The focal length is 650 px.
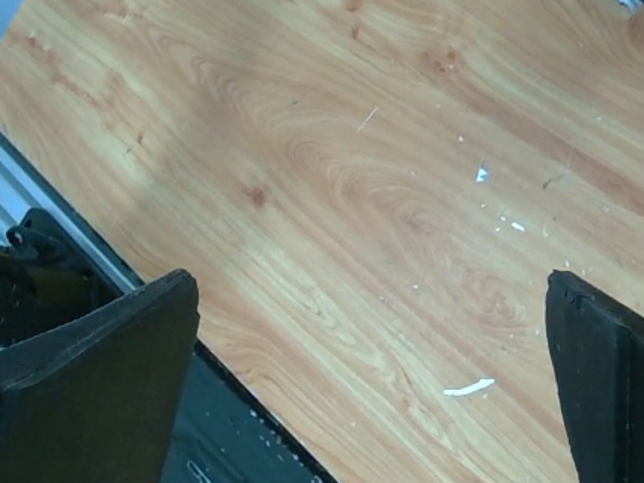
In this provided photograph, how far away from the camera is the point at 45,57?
2.042 ft

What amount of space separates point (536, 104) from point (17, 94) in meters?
0.490

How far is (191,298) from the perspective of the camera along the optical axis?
0.507 ft

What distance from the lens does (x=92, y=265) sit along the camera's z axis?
1.855ft

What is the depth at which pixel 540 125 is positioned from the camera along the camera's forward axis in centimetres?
39.7

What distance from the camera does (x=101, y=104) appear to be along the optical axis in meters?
0.584

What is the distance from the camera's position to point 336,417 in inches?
17.87

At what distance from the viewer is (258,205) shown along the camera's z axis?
497mm

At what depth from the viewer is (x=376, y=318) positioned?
44.4 centimetres

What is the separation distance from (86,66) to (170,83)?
0.100 metres

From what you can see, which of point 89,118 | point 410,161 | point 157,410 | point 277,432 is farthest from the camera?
point 89,118

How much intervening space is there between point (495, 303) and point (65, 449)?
0.341 metres

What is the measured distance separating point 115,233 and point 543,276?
35.6 centimetres

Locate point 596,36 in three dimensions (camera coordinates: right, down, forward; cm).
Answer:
(17.2, -12.8, 38.2)

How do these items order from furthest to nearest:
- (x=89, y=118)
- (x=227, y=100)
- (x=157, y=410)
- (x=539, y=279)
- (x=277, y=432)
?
(x=89, y=118) > (x=227, y=100) > (x=277, y=432) > (x=539, y=279) > (x=157, y=410)

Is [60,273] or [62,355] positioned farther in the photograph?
[60,273]

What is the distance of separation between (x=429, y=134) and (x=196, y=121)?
0.658 ft

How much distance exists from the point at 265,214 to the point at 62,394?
0.399 m

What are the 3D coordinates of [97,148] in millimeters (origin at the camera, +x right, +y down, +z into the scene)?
(-193, -82, 582)

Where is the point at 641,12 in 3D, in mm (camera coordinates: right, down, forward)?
(197, -141, 370)

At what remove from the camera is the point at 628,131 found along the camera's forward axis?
1.216 ft

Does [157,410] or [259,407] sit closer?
[157,410]

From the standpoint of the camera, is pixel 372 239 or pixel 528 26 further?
pixel 372 239
